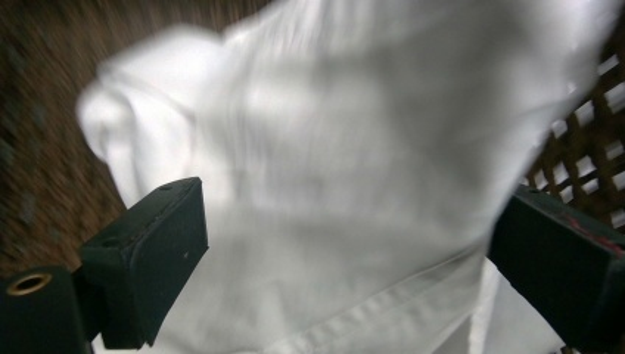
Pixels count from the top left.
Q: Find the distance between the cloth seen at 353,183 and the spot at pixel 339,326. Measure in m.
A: They're about 0.074 m apart.
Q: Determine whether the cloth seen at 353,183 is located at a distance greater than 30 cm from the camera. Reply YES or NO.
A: NO.
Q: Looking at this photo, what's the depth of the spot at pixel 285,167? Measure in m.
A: Close to 0.180 m.
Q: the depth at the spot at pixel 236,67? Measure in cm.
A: 19.5 cm or so.
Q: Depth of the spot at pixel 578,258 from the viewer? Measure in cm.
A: Close to 6.6 cm.
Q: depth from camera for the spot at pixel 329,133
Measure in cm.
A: About 18.2 cm.
